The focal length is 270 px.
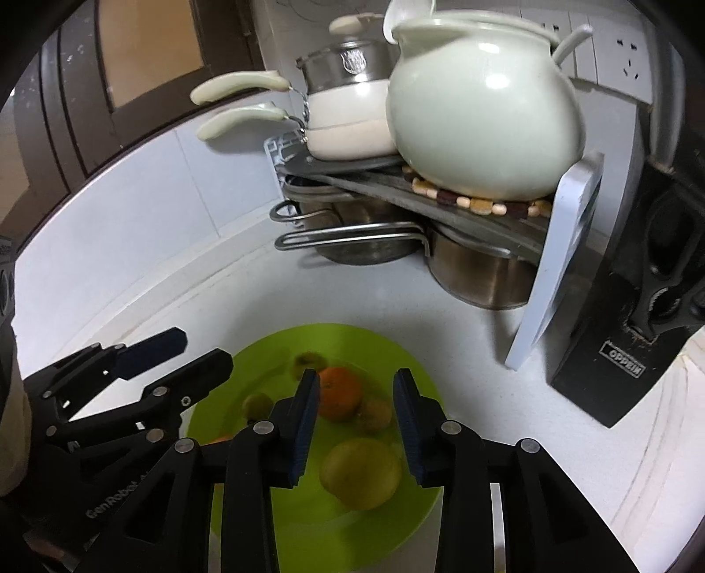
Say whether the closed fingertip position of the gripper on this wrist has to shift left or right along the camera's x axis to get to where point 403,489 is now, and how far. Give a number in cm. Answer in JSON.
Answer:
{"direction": "right", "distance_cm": 3.0}

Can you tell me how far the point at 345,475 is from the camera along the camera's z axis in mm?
134

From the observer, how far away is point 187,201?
33.7cm

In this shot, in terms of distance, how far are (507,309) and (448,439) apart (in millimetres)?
231

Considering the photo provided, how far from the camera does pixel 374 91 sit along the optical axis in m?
0.211

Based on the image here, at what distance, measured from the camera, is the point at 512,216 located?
151mm

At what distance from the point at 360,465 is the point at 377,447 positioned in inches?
0.65

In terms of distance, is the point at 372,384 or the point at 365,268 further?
the point at 365,268

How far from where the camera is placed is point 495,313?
258mm

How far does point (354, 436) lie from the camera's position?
7.54 inches

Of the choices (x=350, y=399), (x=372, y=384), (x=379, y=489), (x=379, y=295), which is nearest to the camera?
(x=379, y=489)

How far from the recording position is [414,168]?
18.6 cm

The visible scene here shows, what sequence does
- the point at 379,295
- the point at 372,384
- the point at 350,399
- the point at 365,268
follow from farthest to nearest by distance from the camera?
1. the point at 365,268
2. the point at 379,295
3. the point at 372,384
4. the point at 350,399

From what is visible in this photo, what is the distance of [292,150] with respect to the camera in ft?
1.177

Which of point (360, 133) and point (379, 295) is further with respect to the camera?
point (379, 295)

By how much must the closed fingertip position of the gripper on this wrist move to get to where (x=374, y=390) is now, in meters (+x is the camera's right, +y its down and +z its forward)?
(0.013, 0.035, 0.086)

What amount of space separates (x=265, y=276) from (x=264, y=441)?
33.0 centimetres

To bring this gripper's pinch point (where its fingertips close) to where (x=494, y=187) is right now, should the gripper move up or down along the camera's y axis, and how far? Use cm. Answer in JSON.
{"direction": "up", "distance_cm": 10.9}

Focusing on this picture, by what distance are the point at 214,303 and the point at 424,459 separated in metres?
0.364

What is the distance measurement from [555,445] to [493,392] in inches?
2.99

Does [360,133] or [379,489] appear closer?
[379,489]

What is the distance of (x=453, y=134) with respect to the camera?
12.9 centimetres

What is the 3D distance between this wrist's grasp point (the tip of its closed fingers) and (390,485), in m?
0.073

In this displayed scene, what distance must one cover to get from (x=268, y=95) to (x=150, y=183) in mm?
224

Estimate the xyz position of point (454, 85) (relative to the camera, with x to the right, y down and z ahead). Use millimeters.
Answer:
(54, -120, 107)

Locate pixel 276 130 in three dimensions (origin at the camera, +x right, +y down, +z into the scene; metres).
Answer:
(-0.128, -0.276, 0.356)

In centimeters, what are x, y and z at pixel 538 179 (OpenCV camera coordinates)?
(11.1, -7.6, 12.6)
